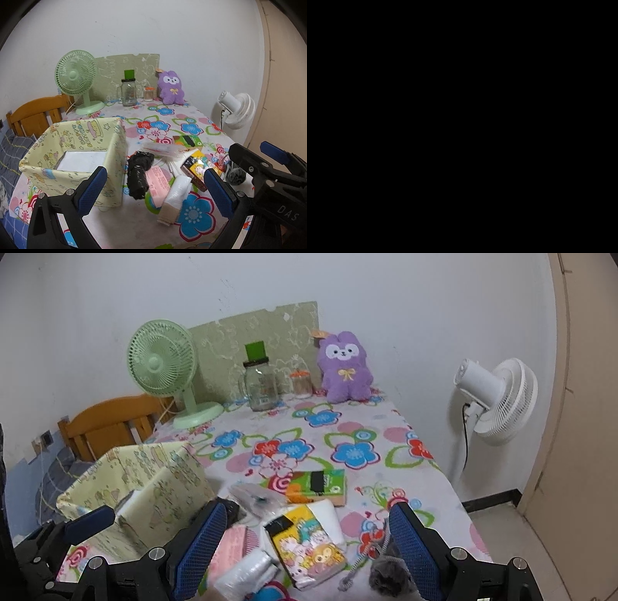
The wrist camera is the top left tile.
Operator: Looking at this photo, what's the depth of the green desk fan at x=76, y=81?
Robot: Somewhere near 39 centimeters.
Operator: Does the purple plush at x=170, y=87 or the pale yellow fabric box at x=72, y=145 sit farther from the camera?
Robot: The more distant is the purple plush.
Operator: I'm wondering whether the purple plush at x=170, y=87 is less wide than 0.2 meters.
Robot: yes
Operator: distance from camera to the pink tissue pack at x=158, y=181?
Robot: About 21 centimeters.
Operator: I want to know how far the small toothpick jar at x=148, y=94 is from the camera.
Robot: Estimated at 63 centimeters.
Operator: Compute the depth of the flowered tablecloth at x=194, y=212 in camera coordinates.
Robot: It's about 16 centimeters away.
